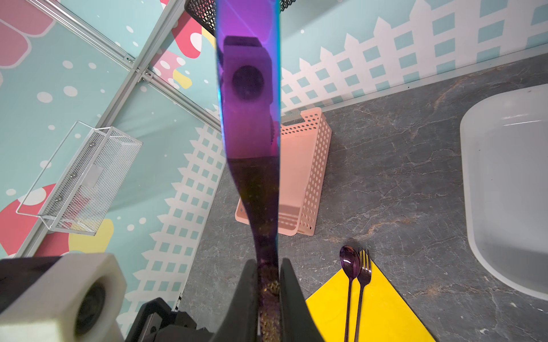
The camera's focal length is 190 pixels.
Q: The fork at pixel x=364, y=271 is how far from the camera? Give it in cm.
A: 34.7 cm
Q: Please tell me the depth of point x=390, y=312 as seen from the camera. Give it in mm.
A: 307 mm
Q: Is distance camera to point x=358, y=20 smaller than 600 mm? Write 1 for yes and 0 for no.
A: 1
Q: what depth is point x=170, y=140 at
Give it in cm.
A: 75.3 cm
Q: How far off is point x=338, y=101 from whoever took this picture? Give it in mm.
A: 581 mm
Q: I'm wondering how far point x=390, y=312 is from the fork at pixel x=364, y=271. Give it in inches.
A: 2.4 in
